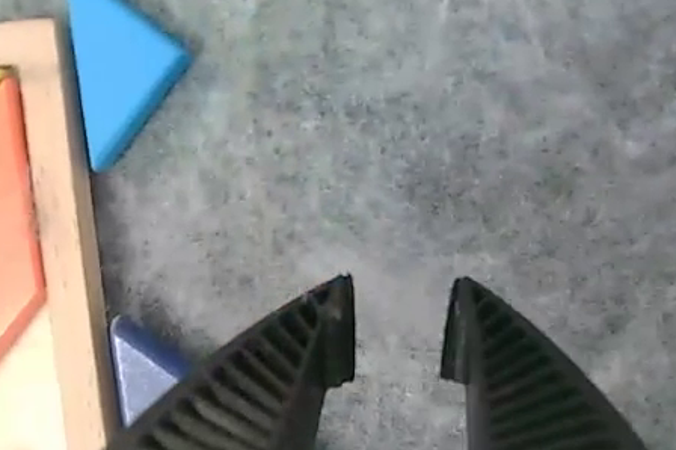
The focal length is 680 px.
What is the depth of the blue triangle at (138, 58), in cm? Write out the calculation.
Real span ~ 2.6 cm
Endpoints: (75, 68), (187, 51)
Span in pixels = sqrt((187 - 75)**2 + (68 - 51)**2) = 113 px
Depth = focal length * real span / span in pixels = 680 * 2.6 / 113 = 15.6 cm
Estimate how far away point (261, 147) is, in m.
0.169
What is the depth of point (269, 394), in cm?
9.8
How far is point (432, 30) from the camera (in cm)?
16.8
